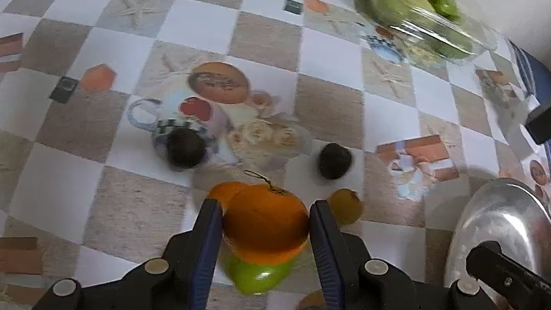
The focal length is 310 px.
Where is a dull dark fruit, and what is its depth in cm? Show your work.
Position in the image: (334, 158)
Edge pixels: (326, 178), (341, 146)
Apparent span = √((341 − 326)² + (178 − 146)²) = 35 px
Real span ≈ 2.6 cm
Depth = focal length × real span ÷ apparent span = 310 × 2.6 ÷ 35 = 23.0 cm
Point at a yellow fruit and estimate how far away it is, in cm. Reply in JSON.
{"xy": [346, 204], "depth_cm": 21.1}
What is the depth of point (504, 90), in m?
0.369
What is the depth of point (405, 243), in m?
0.227
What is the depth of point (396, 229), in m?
0.232
